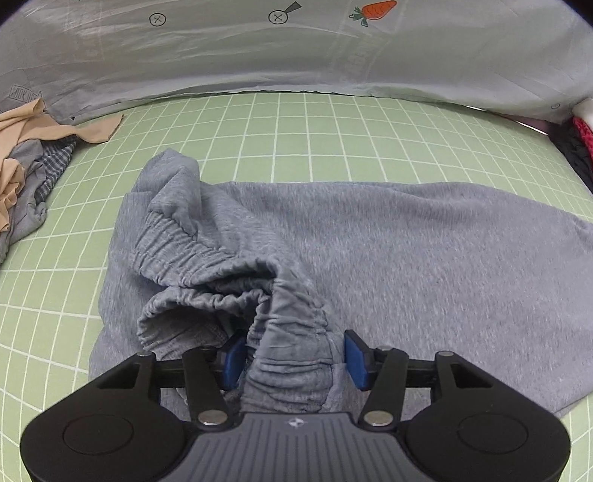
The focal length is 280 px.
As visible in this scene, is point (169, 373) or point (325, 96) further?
point (325, 96)

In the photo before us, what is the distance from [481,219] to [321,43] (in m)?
0.335

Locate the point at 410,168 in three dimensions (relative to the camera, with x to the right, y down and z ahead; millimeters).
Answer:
(125, -83, 288)

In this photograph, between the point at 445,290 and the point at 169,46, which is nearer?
the point at 445,290

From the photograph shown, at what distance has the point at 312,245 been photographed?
21.0 cm

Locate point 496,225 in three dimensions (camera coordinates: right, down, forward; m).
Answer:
(0.203, -0.022, 0.233)

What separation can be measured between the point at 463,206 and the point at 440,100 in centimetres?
28.7

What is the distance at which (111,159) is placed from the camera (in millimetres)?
317

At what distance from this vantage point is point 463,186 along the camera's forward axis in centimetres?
24.9

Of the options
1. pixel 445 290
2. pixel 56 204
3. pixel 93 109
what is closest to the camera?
pixel 445 290

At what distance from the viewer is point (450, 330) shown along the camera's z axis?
0.171 m

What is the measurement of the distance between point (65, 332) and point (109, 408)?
197 mm

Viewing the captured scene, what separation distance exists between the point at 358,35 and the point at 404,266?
0.357 meters

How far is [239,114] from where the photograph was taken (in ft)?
1.185

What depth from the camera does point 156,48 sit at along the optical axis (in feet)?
1.133

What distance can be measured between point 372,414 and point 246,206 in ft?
0.614

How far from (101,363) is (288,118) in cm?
33.9

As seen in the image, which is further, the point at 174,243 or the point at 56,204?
the point at 56,204

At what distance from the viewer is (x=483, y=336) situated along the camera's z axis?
6.51 inches

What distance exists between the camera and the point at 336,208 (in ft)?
0.731

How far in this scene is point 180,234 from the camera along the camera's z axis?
151mm

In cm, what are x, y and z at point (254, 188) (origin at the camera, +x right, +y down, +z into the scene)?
(-3.4, -4.3, 22.8)

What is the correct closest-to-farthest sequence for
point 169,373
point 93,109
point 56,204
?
1. point 169,373
2. point 56,204
3. point 93,109
